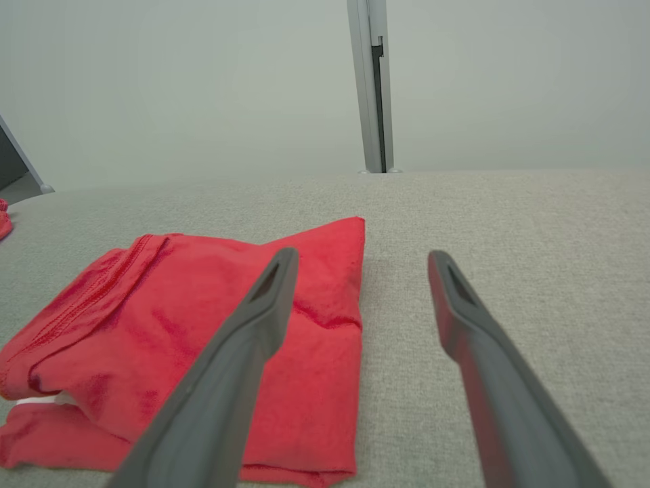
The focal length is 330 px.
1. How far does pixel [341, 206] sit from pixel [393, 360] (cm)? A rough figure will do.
20
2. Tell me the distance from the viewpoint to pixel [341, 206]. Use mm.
357
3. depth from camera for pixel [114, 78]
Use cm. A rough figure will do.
77
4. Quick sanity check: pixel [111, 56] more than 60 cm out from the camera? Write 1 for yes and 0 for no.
1
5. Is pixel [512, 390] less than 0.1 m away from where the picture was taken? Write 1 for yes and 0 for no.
1
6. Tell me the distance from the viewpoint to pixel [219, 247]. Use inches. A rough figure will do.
11
